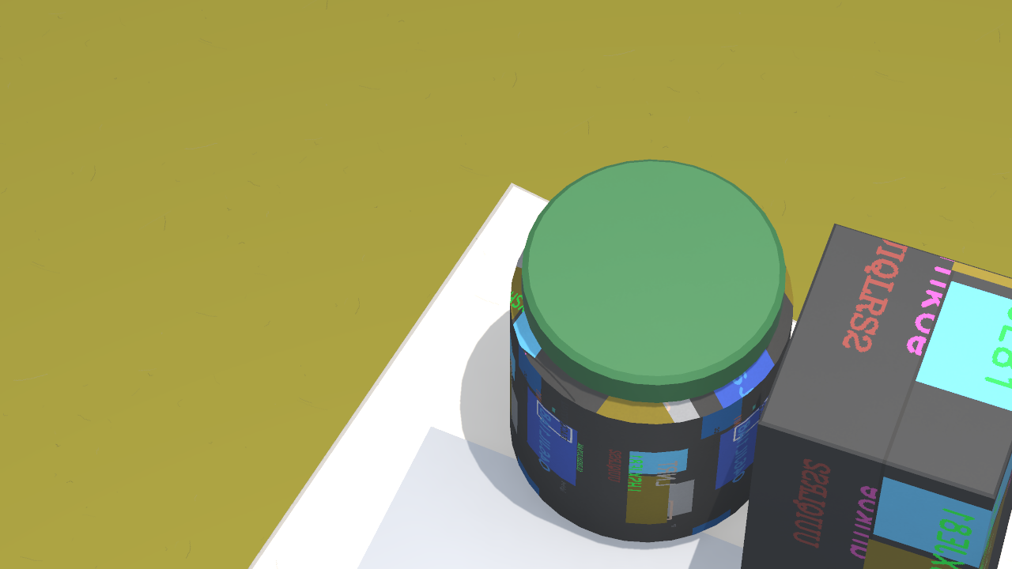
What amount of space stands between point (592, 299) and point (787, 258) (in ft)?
3.222

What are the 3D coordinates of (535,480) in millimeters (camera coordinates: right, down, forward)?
(10, 64, 1234)

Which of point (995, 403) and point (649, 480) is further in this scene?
point (649, 480)

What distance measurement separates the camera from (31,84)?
7.205 ft

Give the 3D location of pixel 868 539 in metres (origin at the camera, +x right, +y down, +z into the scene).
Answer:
(0.102, 0.072, 1.071)

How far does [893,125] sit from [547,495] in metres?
0.985

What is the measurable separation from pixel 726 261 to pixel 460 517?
13.8 cm

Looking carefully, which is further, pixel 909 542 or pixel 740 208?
pixel 740 208

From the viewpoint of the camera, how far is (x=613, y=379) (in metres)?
1.151

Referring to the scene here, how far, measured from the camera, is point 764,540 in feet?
3.588

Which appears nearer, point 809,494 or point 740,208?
point 809,494

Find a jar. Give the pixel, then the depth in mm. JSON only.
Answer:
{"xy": [645, 348], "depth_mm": 1153}

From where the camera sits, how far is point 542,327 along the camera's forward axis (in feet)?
3.802

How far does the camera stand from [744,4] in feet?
7.301

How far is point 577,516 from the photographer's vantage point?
1228 mm

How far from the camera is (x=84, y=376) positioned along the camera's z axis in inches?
82.52

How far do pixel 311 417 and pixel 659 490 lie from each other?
896 millimetres

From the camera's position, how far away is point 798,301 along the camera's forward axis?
212.1 centimetres
